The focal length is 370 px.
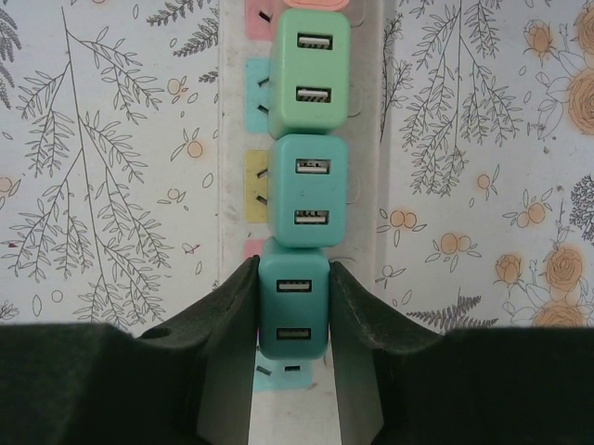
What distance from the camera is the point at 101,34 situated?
0.18 metres

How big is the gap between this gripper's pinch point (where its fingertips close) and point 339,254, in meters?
0.04

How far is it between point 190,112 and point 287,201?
0.329ft

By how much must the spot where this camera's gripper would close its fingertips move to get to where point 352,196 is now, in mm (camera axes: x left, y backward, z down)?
(-28, -28, -31)

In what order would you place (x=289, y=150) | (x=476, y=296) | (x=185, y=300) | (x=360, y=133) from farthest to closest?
(x=476, y=296) > (x=185, y=300) > (x=360, y=133) > (x=289, y=150)

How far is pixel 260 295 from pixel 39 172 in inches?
5.61

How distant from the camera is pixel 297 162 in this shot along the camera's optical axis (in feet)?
0.41

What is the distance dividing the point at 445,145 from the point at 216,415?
195mm

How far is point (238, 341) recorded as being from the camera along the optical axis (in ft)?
0.29

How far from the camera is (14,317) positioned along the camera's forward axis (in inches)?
7.50

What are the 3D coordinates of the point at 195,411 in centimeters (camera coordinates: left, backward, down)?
(1.7, -6.0, 3.2)

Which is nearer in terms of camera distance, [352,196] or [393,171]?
[352,196]

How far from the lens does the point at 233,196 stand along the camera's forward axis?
171 mm

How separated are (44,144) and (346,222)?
0.16 metres

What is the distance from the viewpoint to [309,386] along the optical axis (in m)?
0.18

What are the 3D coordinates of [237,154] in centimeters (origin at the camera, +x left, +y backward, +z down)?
(2.9, -16.9, -3.1)

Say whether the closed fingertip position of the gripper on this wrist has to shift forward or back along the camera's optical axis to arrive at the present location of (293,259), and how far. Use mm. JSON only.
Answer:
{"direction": "back", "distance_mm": 22}

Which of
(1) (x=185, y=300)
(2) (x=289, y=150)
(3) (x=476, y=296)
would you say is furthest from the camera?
(3) (x=476, y=296)

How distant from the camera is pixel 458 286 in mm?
224

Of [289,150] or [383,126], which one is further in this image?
[383,126]

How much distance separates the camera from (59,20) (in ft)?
0.59

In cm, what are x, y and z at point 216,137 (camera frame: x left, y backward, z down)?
(4.4, -19.6, -4.5)

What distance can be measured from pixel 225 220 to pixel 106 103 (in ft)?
0.29

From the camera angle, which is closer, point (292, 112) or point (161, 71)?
point (292, 112)

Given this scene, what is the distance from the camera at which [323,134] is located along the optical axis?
13.5 cm

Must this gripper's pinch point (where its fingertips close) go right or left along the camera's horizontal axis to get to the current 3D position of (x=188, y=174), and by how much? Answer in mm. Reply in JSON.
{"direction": "left", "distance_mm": 57}

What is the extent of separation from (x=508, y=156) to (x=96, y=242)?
0.793ft
